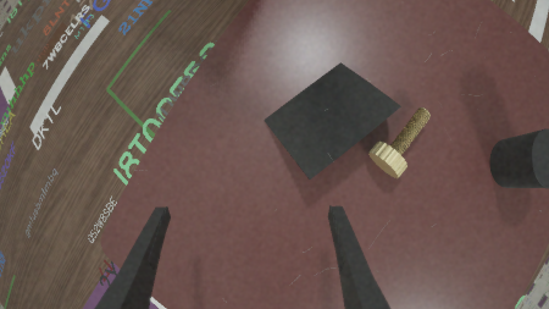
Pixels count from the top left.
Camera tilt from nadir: 8°
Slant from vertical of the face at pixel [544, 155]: 90°
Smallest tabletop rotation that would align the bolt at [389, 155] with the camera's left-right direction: 47°
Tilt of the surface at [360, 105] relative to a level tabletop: 32°
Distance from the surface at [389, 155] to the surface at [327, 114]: 4 cm
